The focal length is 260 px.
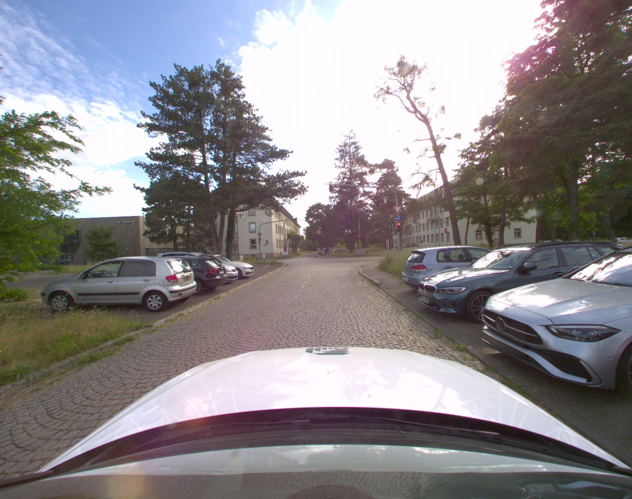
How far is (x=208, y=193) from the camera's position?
2362cm

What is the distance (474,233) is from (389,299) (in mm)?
56972

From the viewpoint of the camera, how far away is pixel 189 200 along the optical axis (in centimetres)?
2341

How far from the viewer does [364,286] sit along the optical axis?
419 inches

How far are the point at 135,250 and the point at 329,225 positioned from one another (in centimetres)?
4188

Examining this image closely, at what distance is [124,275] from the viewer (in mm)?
7399

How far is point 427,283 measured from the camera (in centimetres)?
581

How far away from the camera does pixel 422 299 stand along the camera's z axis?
6.04m

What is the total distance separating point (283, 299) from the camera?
8.10 metres

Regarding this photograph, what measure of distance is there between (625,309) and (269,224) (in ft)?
183

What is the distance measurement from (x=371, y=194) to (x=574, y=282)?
44.5 m

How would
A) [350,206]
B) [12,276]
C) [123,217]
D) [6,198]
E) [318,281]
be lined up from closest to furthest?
[6,198] → [12,276] → [318,281] → [350,206] → [123,217]

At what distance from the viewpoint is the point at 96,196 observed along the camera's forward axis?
971 cm

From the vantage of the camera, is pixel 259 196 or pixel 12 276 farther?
pixel 259 196

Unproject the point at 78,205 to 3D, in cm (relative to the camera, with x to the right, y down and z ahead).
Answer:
(-976, -181, 1114)

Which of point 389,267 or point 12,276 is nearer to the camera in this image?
point 12,276

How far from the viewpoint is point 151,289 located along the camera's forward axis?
24.0 feet

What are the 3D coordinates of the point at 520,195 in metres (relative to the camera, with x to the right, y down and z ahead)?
(7.17, -1.88, 8.98)

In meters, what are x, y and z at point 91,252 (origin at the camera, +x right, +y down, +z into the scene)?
(-36.56, 0.55, 44.20)

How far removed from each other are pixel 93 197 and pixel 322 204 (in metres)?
45.2

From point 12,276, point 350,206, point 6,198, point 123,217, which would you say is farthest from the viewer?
point 123,217

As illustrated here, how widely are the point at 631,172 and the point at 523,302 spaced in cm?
771

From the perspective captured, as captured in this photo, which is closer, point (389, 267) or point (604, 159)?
point (604, 159)
